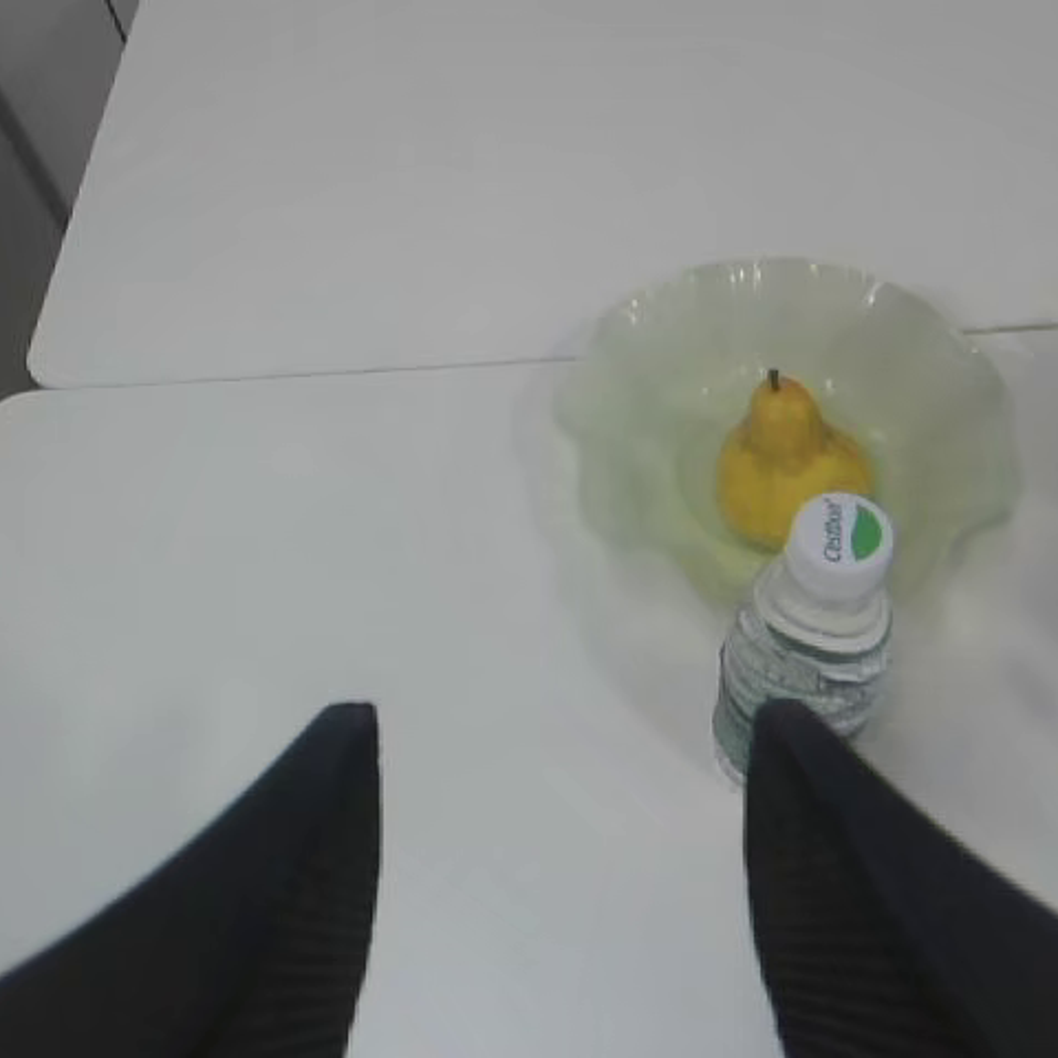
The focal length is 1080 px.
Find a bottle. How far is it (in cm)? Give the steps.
Pixel: (810, 640)
Opposite edges: (728, 629), (886, 646)
Span in the image = sqrt((886 - 728)^2 + (646 - 629)^2) = 159 px
Actual span ≈ 5.7 cm
Depth = focal length * actual span / span in the image = 1080 * 5.7 / 159 = 38.7 cm
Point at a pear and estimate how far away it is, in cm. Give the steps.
Pixel: (787, 463)
Opposite edges: (723, 519), (830, 421)
Span in the image = sqrt((830 - 723)^2 + (519 - 421)^2) = 145 px
Actual span ≈ 7.0 cm
Depth = focal length * actual span / span in the image = 1080 * 7.0 / 145 = 52.1 cm
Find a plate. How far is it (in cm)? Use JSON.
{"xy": [937, 397], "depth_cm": 54.9}
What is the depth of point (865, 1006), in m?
0.08
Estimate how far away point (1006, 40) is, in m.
0.77
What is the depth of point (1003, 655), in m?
0.50
